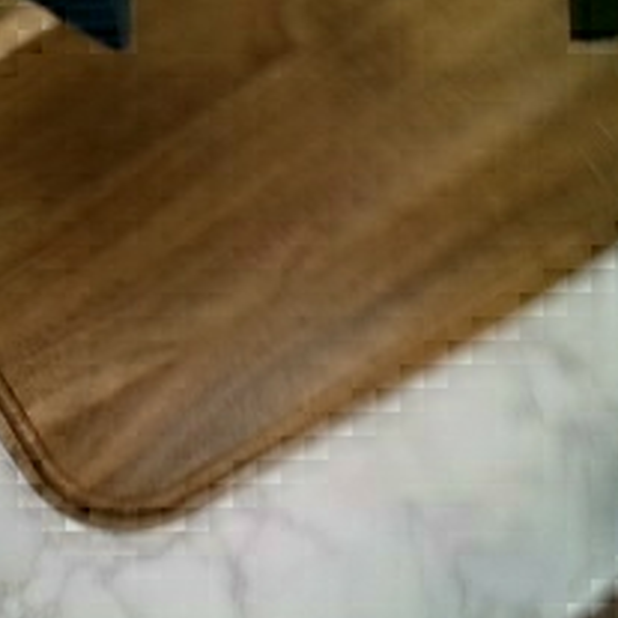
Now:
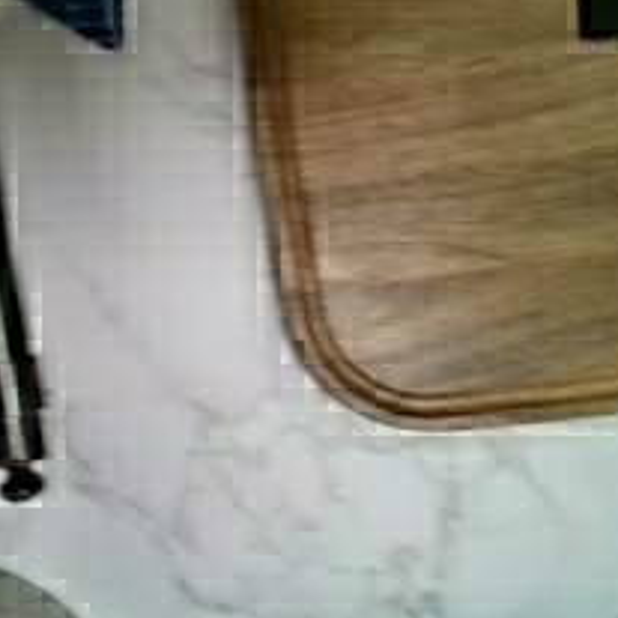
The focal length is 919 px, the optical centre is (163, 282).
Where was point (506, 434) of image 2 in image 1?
[252, 491]
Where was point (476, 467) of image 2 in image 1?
[242, 533]
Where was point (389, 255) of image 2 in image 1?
[83, 382]
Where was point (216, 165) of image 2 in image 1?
out of view
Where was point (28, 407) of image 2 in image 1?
out of view
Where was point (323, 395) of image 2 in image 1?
[85, 527]
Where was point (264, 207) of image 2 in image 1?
out of view
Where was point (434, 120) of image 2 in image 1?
[73, 256]
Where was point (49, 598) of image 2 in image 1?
out of view
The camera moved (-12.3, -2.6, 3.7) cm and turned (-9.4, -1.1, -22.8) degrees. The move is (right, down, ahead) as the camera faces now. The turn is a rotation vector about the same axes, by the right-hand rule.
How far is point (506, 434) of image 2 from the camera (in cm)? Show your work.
In image 1: (252, 491)
Lens distortion: small
Without the rotation = (252, 491) rotated by (9.4, 1.1, 22.8) degrees = (210, 362)
Shift in x = 210 - 506 = -296 px
Pixels from centre = 210 - 163 = 47 px
Depth = (focal length * move right - pixels from centre * move ahead) / shift = (919 * (-12.3) - 47 * 3.7) / (-296) = (-11303.7 - 173.9) / (-296) = -11477.6 / (-296) = 38.8 cm
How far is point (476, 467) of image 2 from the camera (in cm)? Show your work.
In image 1: (242, 533)
Lens distortion: small
Without the rotation = (242, 533) rotated by (9.4, 1.1, 22.8) degrees = (185, 394)
Shift in x = 185 - 476 = -291 px
Pixels from centre = 185 - 163 = 22 px
Depth = (focal length * move right - pixels from centre * move ahead) / shift = (919 * (-12.3) - 22 * 3.7) / (-291) = (-11303.7 - 81.4) / (-291) = -11385.1 / (-291) = 39.1 cm
